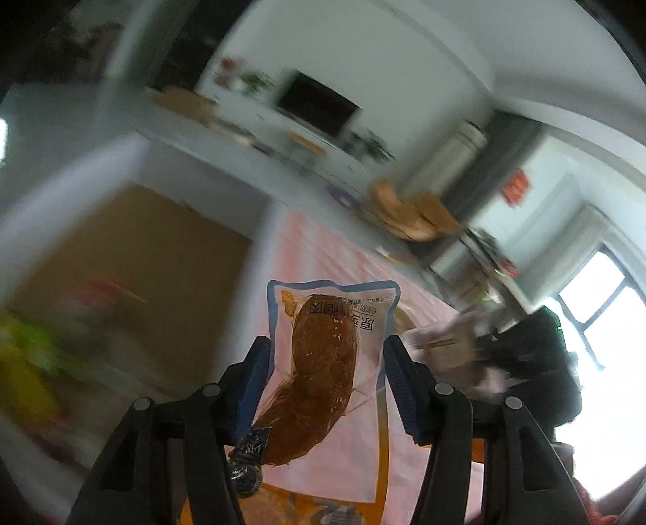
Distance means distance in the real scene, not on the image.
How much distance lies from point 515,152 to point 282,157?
2.741 m

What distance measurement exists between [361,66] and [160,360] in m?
3.277

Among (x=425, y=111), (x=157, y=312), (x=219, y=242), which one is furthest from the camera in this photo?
(x=425, y=111)

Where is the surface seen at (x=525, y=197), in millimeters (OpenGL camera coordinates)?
(2391, 962, -2177)

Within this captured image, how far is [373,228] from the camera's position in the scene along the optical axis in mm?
2685

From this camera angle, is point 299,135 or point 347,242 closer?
point 347,242

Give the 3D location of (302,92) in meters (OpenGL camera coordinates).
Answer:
(-0.289, 2.181, -2.338)

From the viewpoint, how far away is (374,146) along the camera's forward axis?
2.740 m

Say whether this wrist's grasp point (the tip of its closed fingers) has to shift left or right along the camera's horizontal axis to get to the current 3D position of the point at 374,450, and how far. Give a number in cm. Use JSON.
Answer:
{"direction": "right", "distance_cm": 7.1}

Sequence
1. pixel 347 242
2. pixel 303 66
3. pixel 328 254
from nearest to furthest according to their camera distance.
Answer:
1. pixel 328 254
2. pixel 347 242
3. pixel 303 66

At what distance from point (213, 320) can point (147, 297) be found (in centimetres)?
9.5

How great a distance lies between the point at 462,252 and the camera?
2.451 meters

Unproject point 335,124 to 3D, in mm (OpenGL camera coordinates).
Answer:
(104, 1844, -2598)

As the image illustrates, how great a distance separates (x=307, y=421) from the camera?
0.373 ft

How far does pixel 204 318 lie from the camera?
0.289 m

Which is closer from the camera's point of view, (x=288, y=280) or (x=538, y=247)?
(x=288, y=280)

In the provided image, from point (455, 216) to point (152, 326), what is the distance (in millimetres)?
2994

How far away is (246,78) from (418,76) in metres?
2.090

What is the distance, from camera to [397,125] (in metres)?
2.589

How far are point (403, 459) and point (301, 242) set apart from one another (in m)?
0.488

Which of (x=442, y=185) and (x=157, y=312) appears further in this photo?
(x=442, y=185)

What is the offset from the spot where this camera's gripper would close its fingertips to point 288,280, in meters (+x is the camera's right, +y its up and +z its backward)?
(-0.070, 0.029, -0.319)

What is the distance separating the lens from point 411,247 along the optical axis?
9.911ft

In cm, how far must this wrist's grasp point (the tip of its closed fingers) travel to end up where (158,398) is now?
19.5

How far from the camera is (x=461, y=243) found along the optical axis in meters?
2.508

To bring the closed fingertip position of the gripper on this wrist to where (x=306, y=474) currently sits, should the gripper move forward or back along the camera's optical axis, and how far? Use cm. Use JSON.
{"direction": "forward", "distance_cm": 9.7}

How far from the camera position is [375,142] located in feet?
8.921
